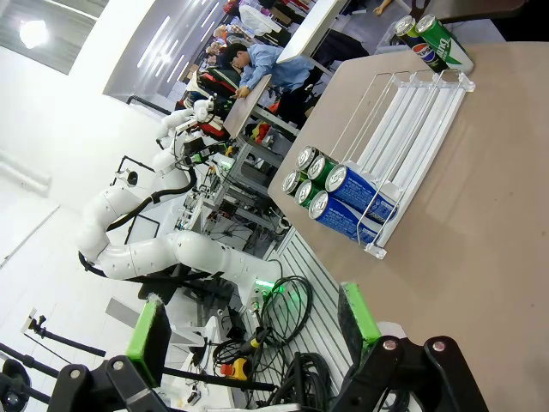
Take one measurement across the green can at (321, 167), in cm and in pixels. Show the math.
Real size ≈ 5.3 cm
Opposite edges: (313, 181), (328, 157)
Size in the image = √((328 − 313)² + (181 − 157)²) = 28 px
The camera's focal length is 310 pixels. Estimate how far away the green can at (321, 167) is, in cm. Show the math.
Depth = focal length × real size / size in the image = 310 × 5.3 / 28 = 58.7 cm
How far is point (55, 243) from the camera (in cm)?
338.4
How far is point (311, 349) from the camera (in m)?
0.804
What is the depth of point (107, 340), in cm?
277.9
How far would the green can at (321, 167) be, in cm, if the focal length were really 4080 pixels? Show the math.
Depth = focal length × real size / size in the image = 4080 × 5.3 / 28 = 772.3 cm
